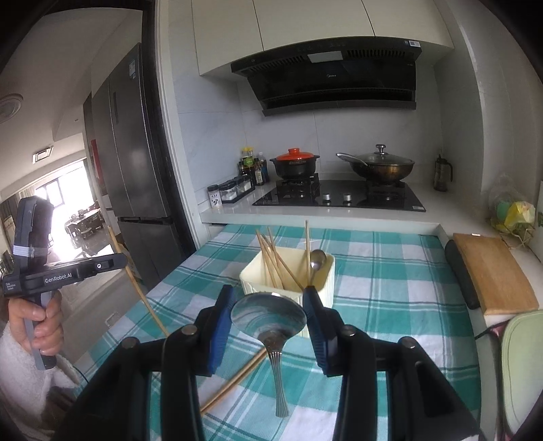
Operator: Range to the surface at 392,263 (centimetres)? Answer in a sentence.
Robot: The range from the camera to the surface at 392,263 is 51.3 centimetres.
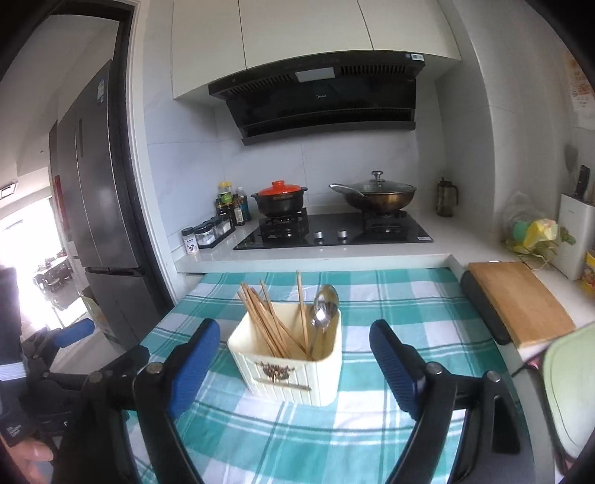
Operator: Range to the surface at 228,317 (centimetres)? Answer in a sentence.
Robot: The range from the camera to the surface at 228,317 is 58.9 centimetres.
